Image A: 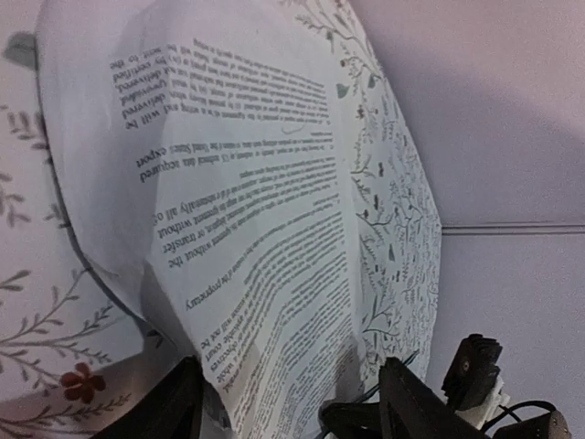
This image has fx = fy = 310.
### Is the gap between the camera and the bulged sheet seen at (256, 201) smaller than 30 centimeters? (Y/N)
Y

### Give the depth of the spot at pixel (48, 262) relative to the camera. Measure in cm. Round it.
7 centimeters

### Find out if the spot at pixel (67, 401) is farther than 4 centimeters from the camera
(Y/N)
Y

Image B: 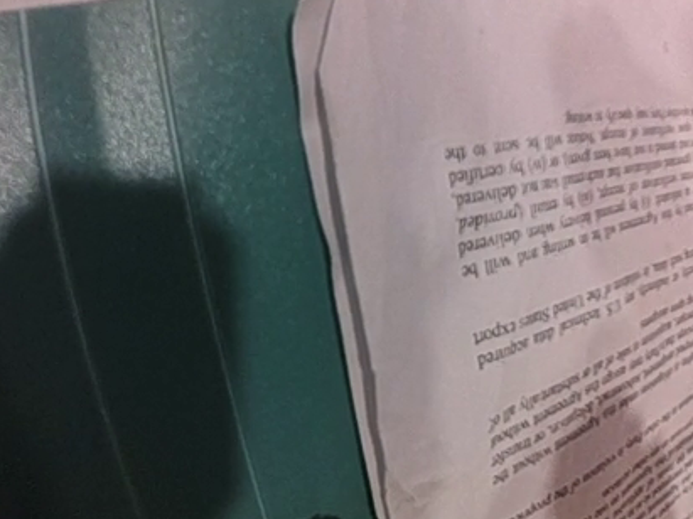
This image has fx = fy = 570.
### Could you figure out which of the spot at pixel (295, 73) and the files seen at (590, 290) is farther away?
the files seen at (590, 290)

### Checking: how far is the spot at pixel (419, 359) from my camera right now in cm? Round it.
10 centimeters

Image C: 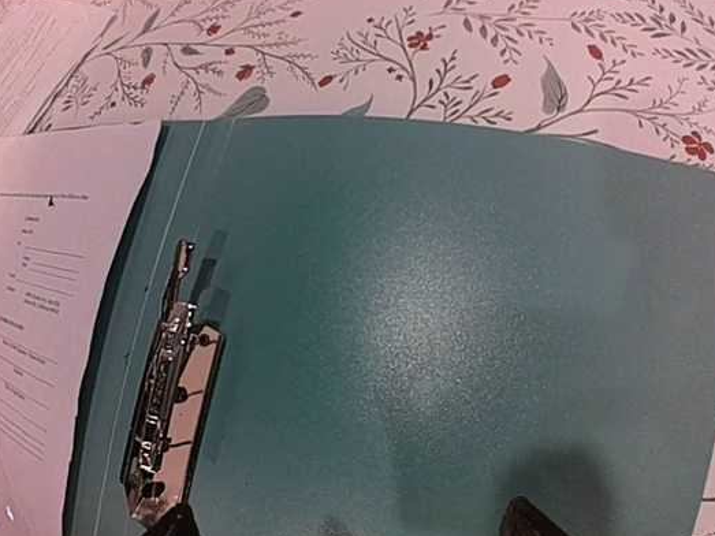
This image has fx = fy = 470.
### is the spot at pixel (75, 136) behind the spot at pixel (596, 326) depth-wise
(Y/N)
Y

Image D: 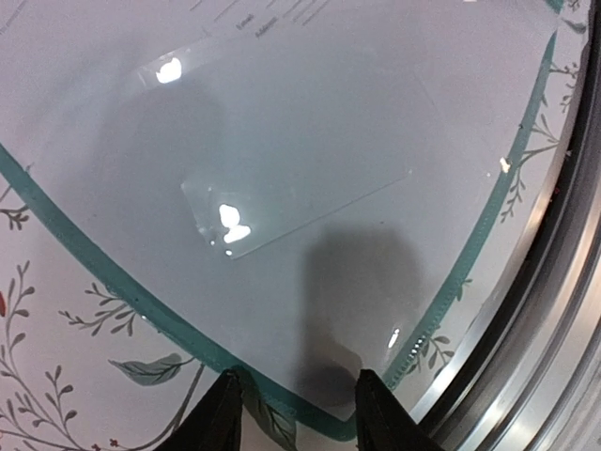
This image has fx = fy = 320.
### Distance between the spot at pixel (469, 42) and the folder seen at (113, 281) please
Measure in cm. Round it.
17 centimeters

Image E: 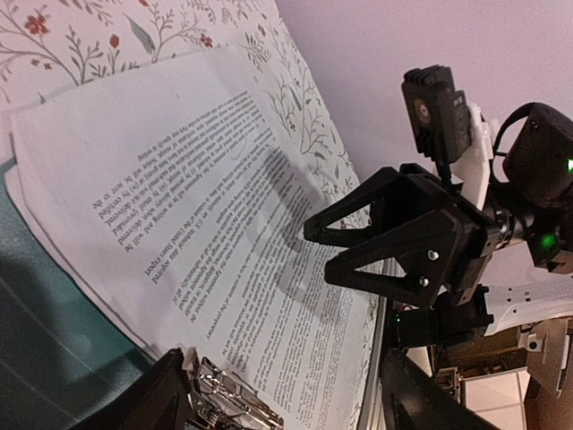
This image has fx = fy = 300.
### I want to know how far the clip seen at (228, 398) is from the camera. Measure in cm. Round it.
12 centimeters

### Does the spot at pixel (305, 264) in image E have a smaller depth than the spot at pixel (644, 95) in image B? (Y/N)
N

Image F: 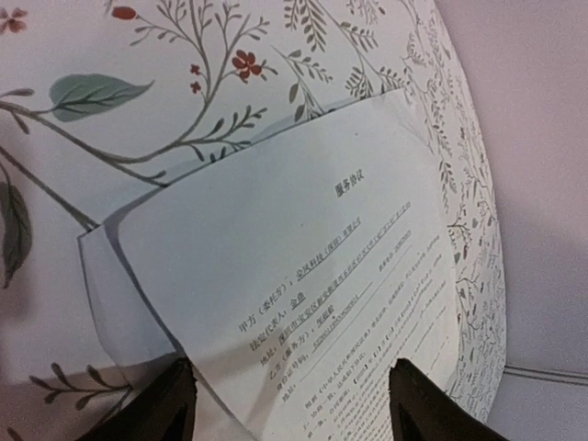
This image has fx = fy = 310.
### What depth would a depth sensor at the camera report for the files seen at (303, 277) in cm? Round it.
13 centimeters

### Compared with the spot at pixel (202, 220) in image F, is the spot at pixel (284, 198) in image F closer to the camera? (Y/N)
N

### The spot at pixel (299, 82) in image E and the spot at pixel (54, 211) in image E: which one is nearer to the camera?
the spot at pixel (54, 211) in image E

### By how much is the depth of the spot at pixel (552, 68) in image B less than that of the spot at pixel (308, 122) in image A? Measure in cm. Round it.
7 centimeters

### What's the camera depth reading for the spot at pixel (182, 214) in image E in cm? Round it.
14 centimeters

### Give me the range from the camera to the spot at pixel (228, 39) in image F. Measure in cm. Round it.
11 centimeters

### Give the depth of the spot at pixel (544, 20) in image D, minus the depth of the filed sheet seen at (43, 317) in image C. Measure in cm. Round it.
-11 centimeters

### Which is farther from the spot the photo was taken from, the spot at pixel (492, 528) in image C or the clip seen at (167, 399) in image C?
the clip seen at (167, 399) in image C

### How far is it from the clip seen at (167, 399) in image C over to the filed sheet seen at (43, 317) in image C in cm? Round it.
12 centimeters

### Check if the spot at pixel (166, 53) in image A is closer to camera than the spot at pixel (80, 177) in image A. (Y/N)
N

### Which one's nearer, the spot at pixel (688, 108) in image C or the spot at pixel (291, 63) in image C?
the spot at pixel (688, 108) in image C

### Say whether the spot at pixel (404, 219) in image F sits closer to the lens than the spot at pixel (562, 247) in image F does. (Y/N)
Y

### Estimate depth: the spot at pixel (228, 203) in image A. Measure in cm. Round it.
13 centimeters

